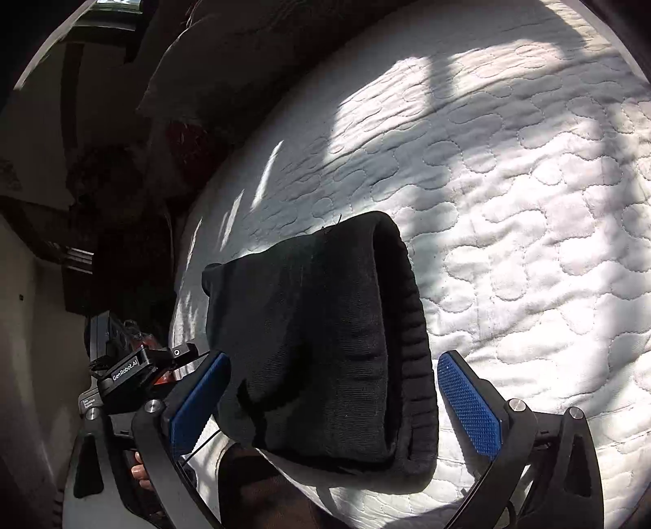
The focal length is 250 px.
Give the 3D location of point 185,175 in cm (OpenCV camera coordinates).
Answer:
(-44.5, -31.5, 62.3)

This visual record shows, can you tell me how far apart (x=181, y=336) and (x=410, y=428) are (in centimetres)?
47.9

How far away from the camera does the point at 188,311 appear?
0.413m

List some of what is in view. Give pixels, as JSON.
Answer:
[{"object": "pants", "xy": [326, 338]}]

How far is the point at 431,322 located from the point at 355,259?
47 millimetres

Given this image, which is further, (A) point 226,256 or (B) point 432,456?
(A) point 226,256

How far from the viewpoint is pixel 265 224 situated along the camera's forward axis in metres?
0.231

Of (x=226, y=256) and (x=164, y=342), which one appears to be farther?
(x=164, y=342)

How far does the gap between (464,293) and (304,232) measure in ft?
0.419

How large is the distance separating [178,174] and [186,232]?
0.621 feet

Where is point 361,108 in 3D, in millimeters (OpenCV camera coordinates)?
(24, -137, 167)

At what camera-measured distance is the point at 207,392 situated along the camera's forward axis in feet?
0.275

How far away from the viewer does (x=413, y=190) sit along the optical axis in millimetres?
125

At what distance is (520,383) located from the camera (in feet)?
0.238

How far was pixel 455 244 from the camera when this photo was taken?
0.105 m

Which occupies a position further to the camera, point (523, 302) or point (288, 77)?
point (288, 77)

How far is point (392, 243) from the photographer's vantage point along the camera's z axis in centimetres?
11.3

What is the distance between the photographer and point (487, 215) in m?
0.095
